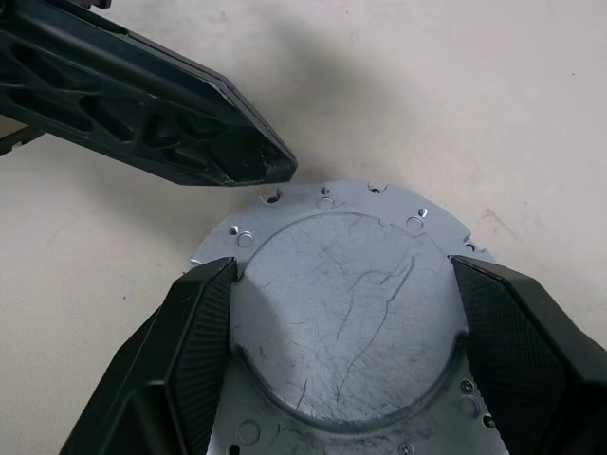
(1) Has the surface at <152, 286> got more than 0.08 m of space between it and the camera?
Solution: yep
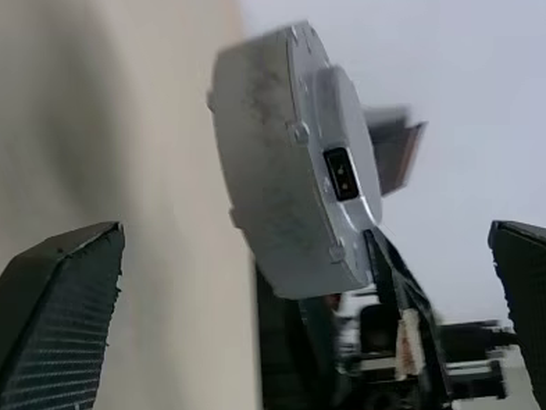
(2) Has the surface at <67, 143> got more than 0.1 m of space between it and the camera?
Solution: yep
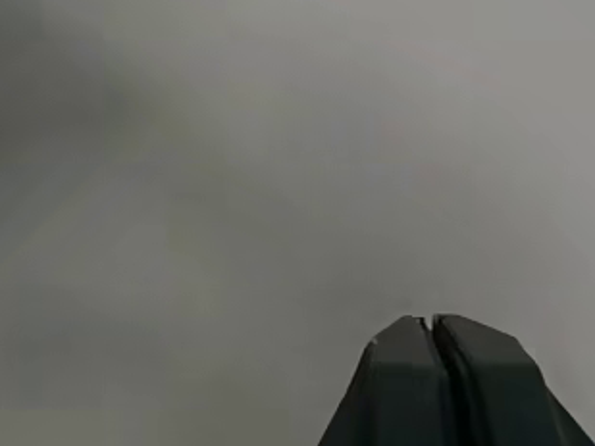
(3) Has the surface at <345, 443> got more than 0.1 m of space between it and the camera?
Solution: nope
